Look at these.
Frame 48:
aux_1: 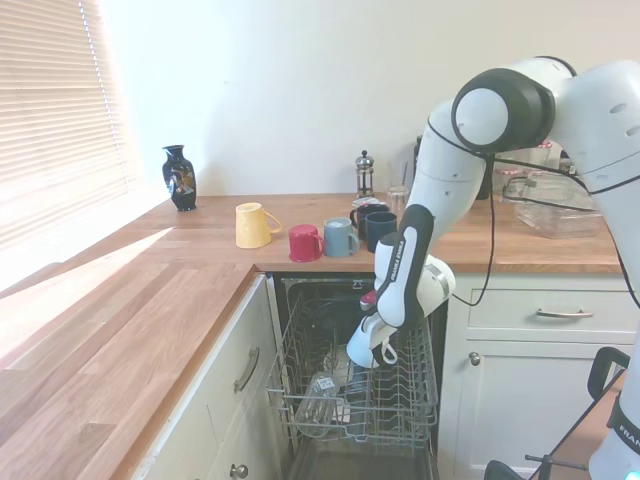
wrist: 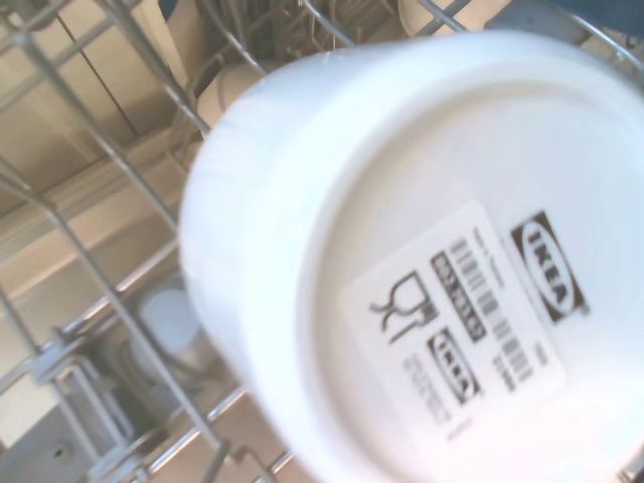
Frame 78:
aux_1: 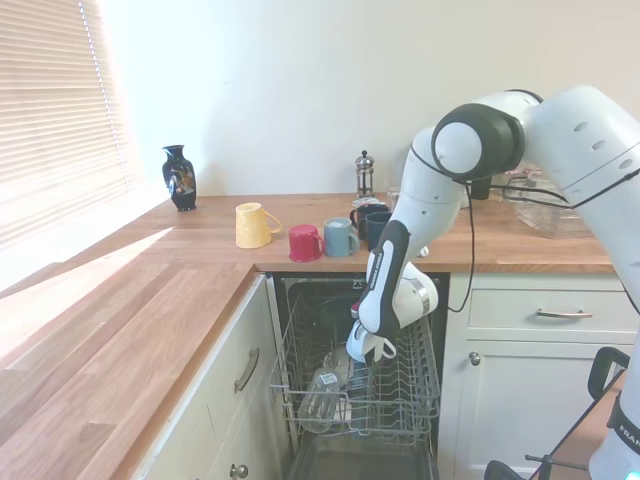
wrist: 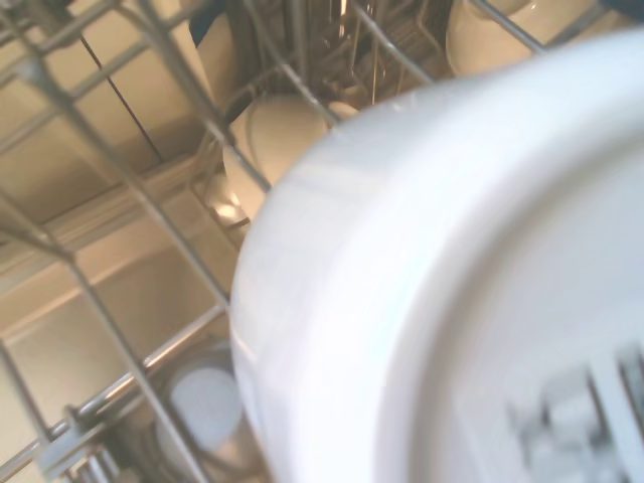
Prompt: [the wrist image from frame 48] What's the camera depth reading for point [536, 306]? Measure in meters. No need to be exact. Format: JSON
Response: {"result_m": 0.10}

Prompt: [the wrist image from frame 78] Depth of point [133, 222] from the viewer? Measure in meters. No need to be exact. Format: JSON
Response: {"result_m": 0.52}

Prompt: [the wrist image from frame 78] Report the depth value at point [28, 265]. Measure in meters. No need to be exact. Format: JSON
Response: {"result_m": 0.48}

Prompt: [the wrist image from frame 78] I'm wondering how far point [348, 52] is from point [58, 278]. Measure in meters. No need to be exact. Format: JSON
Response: {"result_m": 0.31}

